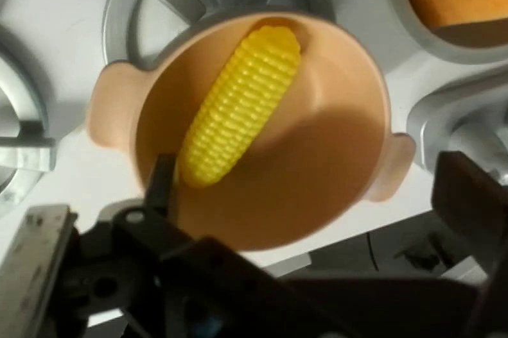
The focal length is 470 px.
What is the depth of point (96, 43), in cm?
25.2
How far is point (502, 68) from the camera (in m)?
0.318
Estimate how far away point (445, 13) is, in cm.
28.2
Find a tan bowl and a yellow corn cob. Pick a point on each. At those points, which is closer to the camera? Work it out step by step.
Tan bowl: at (327, 147), depth ~ 24.5 cm
Yellow corn cob: at (241, 105), depth ~ 21.5 cm
Comparison: 21.5 < 24.5
Closer: yellow corn cob
